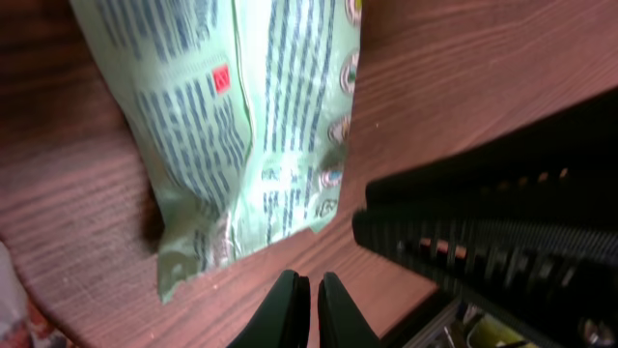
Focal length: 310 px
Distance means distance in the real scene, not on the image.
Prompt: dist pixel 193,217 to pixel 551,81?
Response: 32 cm.

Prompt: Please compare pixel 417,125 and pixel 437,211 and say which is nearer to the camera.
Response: Pixel 437,211.

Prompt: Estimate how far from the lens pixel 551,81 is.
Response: 27 cm.

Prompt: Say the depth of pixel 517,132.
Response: 8 cm.

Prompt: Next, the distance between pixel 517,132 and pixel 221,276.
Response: 13 cm.

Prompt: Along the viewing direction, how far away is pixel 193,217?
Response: 10 cm.

